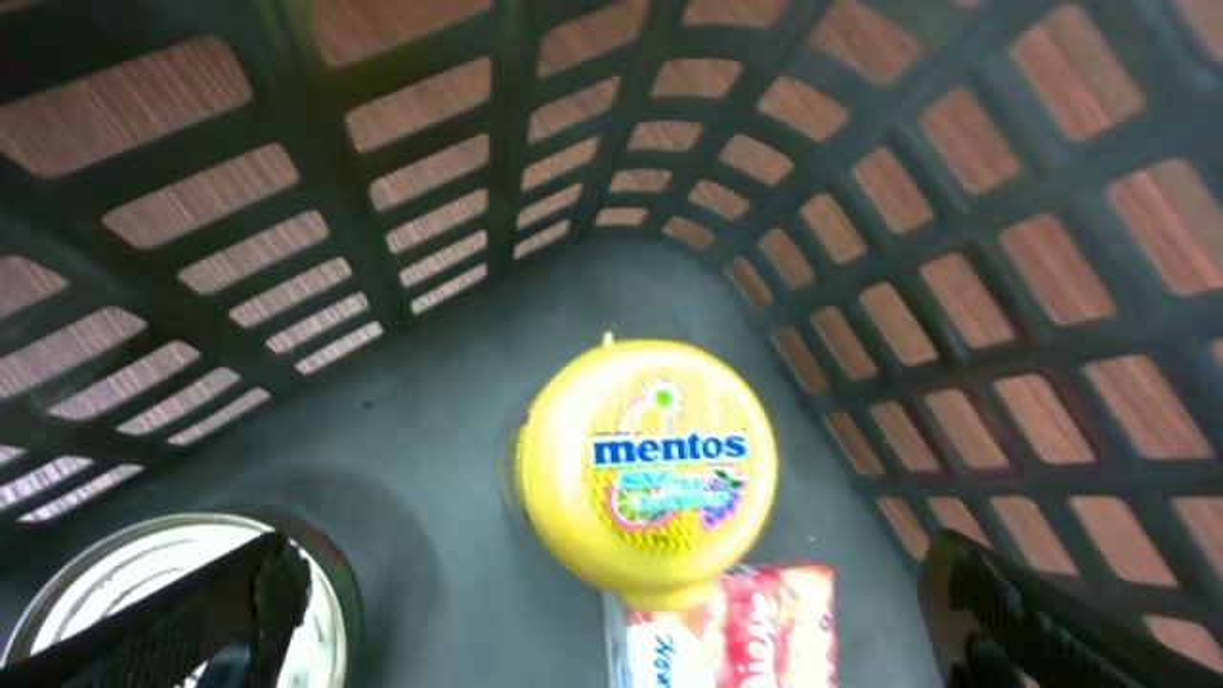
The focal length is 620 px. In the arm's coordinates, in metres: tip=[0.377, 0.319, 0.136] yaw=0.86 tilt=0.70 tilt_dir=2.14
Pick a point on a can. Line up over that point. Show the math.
Can: pixel (167, 545)
Spot straight below the gripper: (574, 545)
Offset right in the image ≈ -0.096 m
Offset up in the image ≈ -0.005 m
Image right, in the arm's axes = (cos(yaw), sin(yaw)) = (cos(0.86), sin(0.86)) = (0.652, 0.758)
Image up, in the arm's axes = (-sin(yaw), cos(yaw)) = (-0.758, 0.652)
Move = offset right × image right + offset up × image up = -0.096 × (0.652, 0.758) + (-0.005) × (-0.758, 0.652) = (-0.059, -0.076) m
Goal = tip + move = (0.377, 0.319) + (-0.059, -0.076) = (0.318, 0.243) m
Length of the move = √((-0.059)² + (-0.076)²) = 0.096 m
Already lined up (within 0.02 m)? 0.096 ≥ 0.02, so no
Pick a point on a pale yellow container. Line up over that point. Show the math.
Pale yellow container: pixel (646, 450)
Spot straight below the gripper: (574, 545)
Offset right in the image ≈ 0.016 m
Offset up in the image ≈ 0.019 m
Image right, in the arm's axes = (cos(yaw), sin(yaw)) = (cos(0.86), sin(0.86)) = (0.652, 0.758)
Image up, in the arm's axes = (-sin(yaw), cos(yaw)) = (-0.758, 0.652)
Move = offset right × image right + offset up × image up = 0.016 × (0.652, 0.758) + 0.019 × (-0.758, 0.652) = (-0.004, 0.025) m
Goal = tip + move = (0.377, 0.319) + (-0.004, 0.025) = (0.373, 0.344) m
Length of the move = √((-0.004)² + 0.025²) = 0.025 m
Already lined up (within 0.02 m)? 0.025 ≥ 0.02, so no
